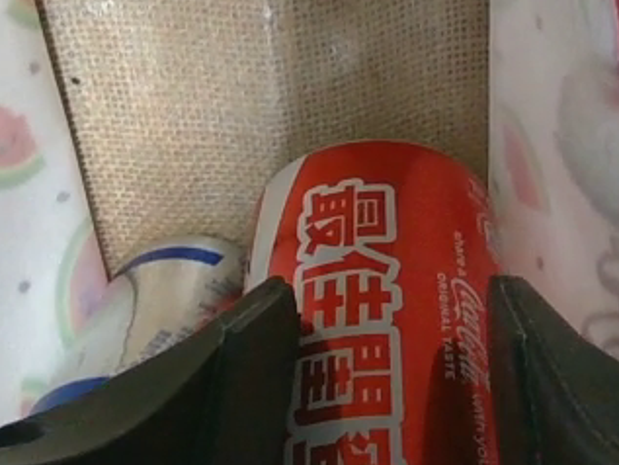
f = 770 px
Tell me the depth offset from the point at (354, 338) to the point at (157, 147). Report lengths in centimeters. -> 7.8 centimetres
which one is more distant the point at (299, 180) or the point at (122, 131) -> the point at (122, 131)
Give me the depth of the point at (12, 211). Report lengths in centimeters. -> 20.8 centimetres
So how far away from us is the point at (340, 8) in this picture? Report lengths in centimeters. -> 19.5 centimetres
Please tell me the depth of the point at (159, 264) as seen from the camera. Report lengths in centimeters. -> 21.9 centimetres
How long would a straight line from the point at (354, 338) to the point at (159, 264) be? Report lengths in centimeters. -> 9.1 centimetres
